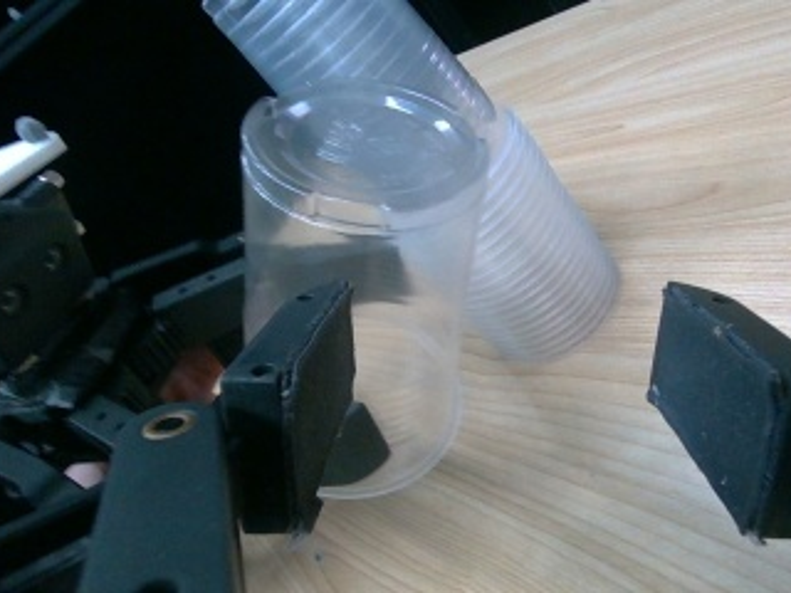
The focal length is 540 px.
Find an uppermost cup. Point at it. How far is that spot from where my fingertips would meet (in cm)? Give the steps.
Where the fingertips would meet: pixel (493, 327), depth ≈ 11.2 cm
Uppermost cup: pixel (307, 43), depth ≈ 15.9 cm
Forward = object depth - fingertip depth = 15.9 - 11.2 = 4.7 cm
Right of the fingertips ≈ -5.2 cm
Down from the fingertips ≈ -8.2 cm
Distance = √(forward² + right² + down²) = √(4.7² + (-5.2)² + (-8.2)²) = 10.8 cm
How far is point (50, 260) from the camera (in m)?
0.167
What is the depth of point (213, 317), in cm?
18.1
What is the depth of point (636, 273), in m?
0.242
